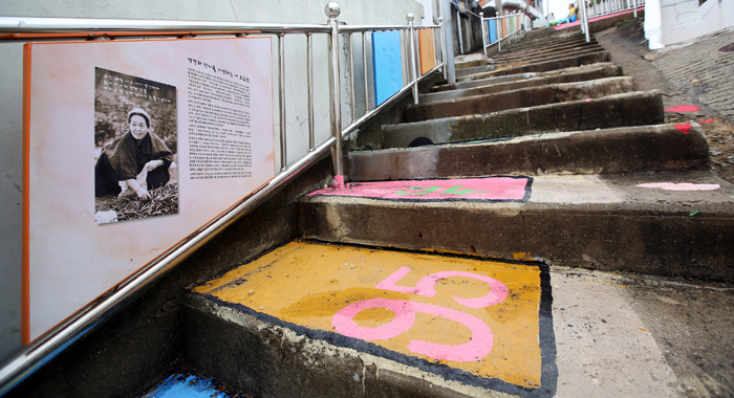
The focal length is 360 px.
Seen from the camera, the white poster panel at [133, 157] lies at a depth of 92 centimeters.
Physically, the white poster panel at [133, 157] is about 94 centimeters in length.
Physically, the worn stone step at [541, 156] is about 161 centimeters in length.
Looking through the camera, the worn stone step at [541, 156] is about 164 centimeters away.
